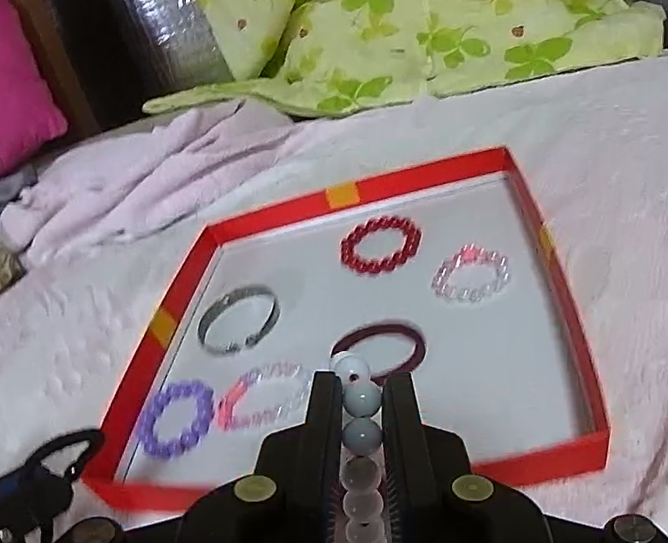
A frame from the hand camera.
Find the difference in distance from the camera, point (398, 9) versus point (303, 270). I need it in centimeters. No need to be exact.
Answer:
37
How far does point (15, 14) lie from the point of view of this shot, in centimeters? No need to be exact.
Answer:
79
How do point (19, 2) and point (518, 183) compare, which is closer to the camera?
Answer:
point (518, 183)
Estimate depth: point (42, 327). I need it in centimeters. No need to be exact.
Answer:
49
